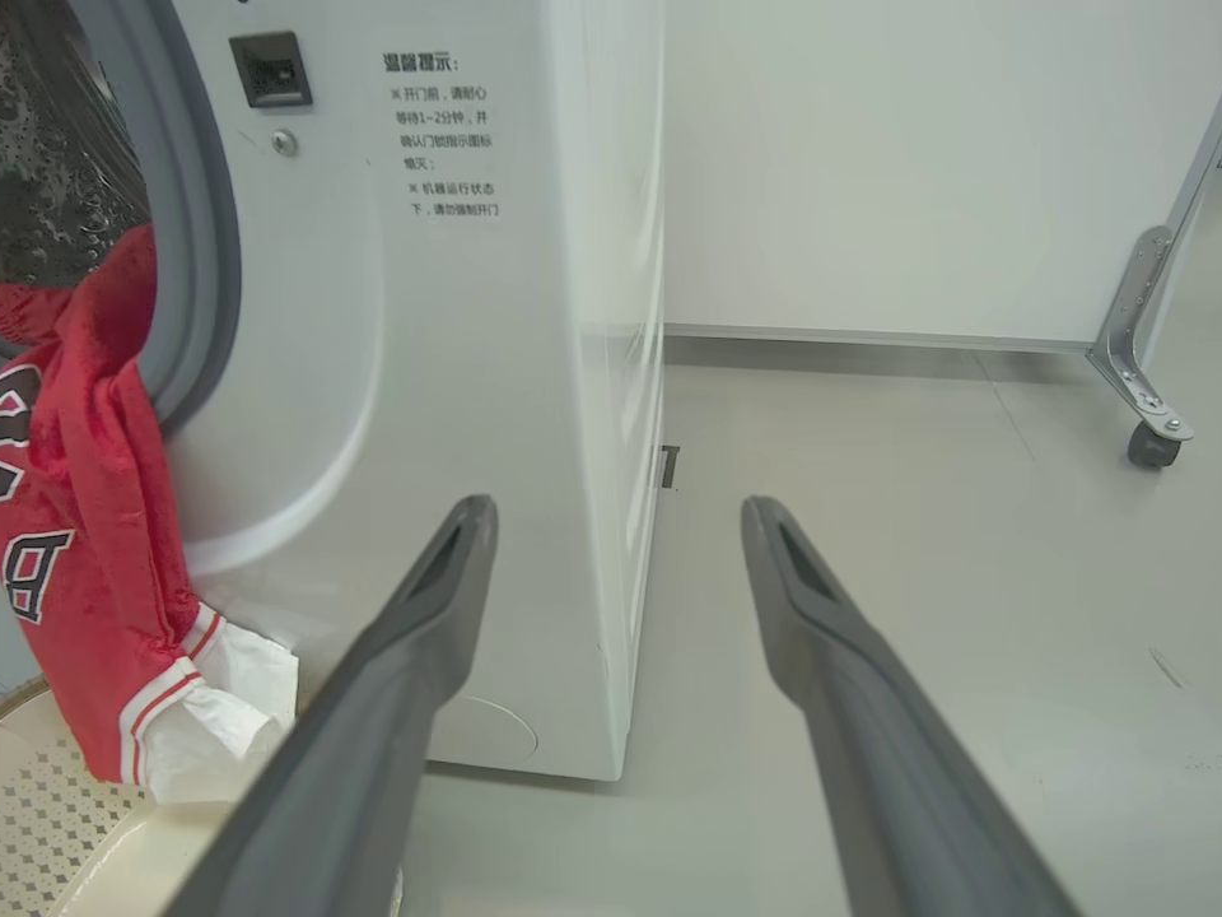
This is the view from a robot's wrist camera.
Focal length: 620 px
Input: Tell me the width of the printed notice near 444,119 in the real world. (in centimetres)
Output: Best guess: 3.1 cm.
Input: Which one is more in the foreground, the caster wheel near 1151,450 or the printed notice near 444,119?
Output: That's the printed notice.
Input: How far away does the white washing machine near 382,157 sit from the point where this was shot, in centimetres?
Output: I'd say 19.0 cm.
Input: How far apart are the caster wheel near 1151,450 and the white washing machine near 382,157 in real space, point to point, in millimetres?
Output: Approximately 861 mm.
